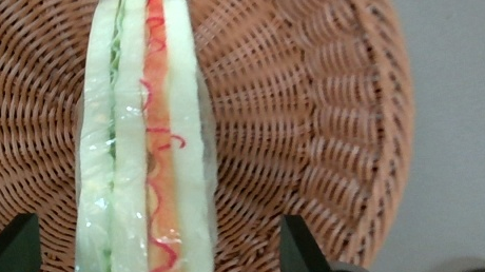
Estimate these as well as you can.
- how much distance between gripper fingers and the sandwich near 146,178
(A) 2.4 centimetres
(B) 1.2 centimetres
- A
